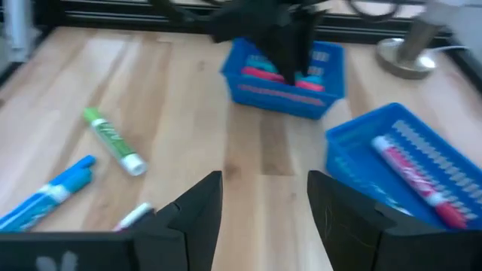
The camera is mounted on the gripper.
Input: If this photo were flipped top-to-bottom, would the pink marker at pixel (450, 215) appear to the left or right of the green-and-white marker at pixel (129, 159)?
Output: Right
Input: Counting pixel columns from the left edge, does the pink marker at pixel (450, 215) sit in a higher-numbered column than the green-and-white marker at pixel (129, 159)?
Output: Yes
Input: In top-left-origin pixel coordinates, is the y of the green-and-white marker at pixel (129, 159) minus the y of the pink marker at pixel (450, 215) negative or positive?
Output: Negative
